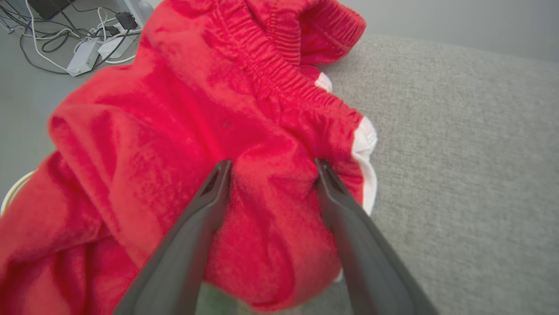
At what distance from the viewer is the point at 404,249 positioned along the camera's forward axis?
0.09m

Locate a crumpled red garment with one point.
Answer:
(196, 109)

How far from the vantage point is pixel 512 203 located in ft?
0.29

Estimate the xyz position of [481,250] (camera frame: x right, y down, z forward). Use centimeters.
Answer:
(8.2, 4.0, 8.1)

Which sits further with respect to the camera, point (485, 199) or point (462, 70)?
point (462, 70)

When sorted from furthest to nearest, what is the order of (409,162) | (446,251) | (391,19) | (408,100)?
(391,19) > (408,100) > (409,162) > (446,251)

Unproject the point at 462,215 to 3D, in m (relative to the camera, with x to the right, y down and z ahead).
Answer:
(0.080, 0.028, 0.090)

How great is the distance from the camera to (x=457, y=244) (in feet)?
0.28

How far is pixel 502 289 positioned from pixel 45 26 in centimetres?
181.3

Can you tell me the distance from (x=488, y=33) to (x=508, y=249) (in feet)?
1.51

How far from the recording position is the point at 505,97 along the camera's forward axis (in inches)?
4.83

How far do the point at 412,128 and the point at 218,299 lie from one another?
0.13m

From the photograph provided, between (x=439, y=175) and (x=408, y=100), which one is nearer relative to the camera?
(x=439, y=175)

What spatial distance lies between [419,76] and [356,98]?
4.9 centimetres

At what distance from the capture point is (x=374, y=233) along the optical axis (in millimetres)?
65

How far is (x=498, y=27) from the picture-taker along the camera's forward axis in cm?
33.9

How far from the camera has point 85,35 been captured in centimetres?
89.1

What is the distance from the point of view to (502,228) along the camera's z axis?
85 mm
